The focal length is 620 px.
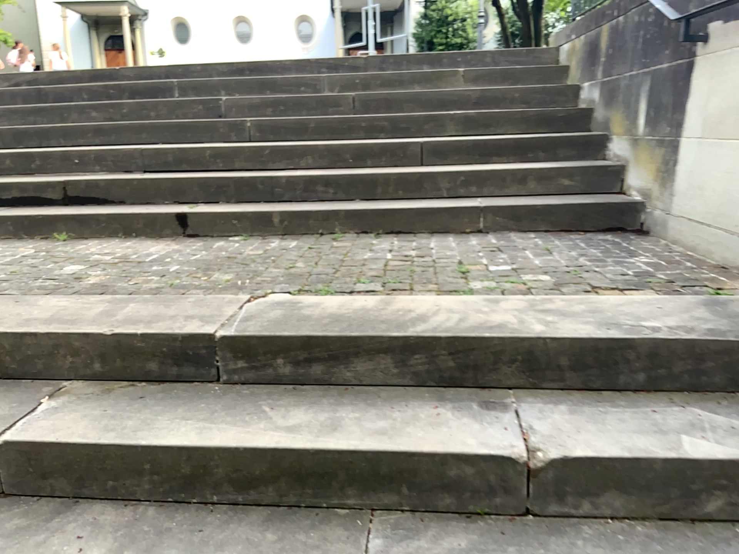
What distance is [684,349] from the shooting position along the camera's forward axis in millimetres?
1521

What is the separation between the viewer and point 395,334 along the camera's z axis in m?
1.60

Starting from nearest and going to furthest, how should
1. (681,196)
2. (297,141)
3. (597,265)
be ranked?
1. (597,265)
2. (681,196)
3. (297,141)

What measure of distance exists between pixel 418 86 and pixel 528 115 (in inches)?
31.8

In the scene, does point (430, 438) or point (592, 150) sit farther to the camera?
point (592, 150)

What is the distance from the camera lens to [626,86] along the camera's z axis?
10.9ft

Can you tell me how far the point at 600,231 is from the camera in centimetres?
295

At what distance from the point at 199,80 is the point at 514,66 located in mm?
2313

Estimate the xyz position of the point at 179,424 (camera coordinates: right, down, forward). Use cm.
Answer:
(-44, 35, 148)

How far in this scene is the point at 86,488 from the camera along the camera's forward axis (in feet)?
4.64

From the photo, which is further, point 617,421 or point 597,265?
point 597,265

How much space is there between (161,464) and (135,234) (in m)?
1.94

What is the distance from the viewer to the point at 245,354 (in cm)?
165

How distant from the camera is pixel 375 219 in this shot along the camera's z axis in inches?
124

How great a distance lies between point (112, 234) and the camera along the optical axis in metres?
3.11

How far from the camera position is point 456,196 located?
3.19 metres

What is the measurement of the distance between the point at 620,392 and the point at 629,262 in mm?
865

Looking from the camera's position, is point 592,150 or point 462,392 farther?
point 592,150

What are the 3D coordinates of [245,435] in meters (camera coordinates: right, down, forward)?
(-0.27, 0.36, 1.40)

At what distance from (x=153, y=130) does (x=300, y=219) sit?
155 cm

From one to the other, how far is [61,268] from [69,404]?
3.66 feet

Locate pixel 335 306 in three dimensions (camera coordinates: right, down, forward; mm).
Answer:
(-86, 86, 1876)

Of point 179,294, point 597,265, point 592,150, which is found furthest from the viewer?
point 592,150
